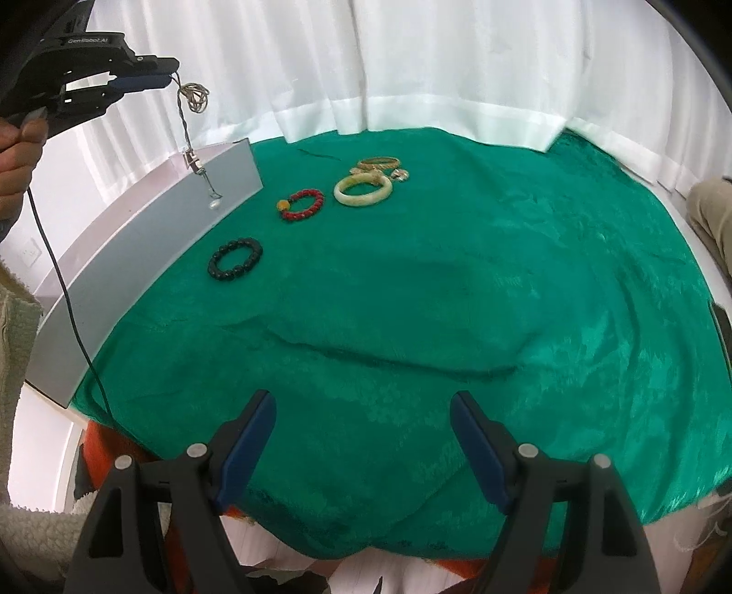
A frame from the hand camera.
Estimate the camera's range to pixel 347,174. 41.5 cm
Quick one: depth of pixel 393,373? 19.5 cm
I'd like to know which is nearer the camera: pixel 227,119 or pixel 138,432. pixel 138,432
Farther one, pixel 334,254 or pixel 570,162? pixel 570,162
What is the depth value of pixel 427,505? 13.6 cm
